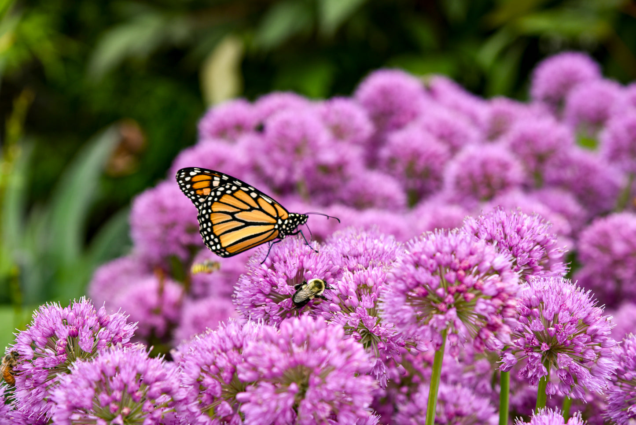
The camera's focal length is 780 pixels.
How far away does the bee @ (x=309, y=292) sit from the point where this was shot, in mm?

317

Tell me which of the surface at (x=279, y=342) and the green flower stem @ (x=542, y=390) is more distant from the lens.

green flower stem @ (x=542, y=390)

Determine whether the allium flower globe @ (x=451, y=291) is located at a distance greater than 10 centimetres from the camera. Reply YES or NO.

YES.

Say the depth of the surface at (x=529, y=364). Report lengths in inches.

12.2

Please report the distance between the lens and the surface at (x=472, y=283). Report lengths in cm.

28.2

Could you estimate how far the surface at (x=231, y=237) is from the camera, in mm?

438

